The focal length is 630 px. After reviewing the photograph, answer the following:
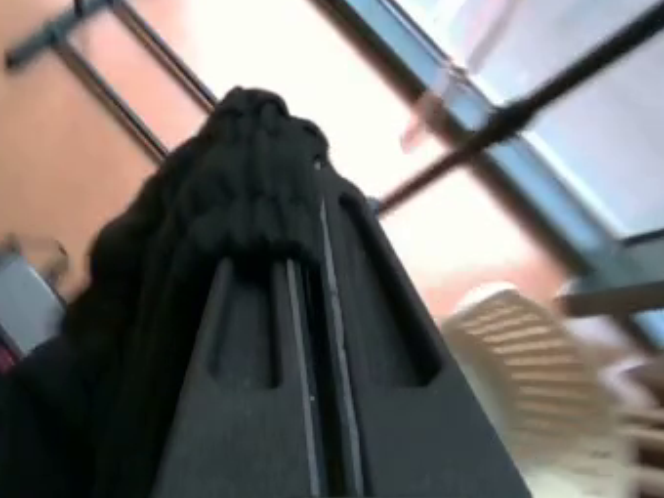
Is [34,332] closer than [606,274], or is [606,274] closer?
[34,332]

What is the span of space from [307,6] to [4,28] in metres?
0.684

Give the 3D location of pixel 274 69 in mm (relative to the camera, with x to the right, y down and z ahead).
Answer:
(-133, -410, 1419)

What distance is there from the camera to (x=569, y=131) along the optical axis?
59.51 inches

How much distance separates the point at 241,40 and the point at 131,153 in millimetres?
366

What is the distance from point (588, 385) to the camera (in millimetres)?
1272

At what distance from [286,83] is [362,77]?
184mm

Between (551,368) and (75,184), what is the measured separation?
1.041 meters

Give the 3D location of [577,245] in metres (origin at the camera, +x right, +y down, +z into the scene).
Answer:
(0.561, -0.012, 1.548)

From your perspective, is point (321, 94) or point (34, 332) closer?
point (34, 332)

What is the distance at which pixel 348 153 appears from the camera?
1432mm

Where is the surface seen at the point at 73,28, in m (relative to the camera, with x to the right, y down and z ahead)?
(-0.565, -0.483, 1.302)

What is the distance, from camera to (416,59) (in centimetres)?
149.3

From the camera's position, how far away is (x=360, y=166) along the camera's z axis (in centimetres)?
143.1

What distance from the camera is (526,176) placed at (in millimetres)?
1541

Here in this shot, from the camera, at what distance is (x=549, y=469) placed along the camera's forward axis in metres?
1.301

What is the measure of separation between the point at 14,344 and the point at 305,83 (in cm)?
84.5

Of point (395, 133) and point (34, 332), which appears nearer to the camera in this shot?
point (34, 332)

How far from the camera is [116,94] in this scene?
1.308 meters

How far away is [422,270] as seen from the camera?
144.2 cm

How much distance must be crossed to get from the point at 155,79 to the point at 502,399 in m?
1.025
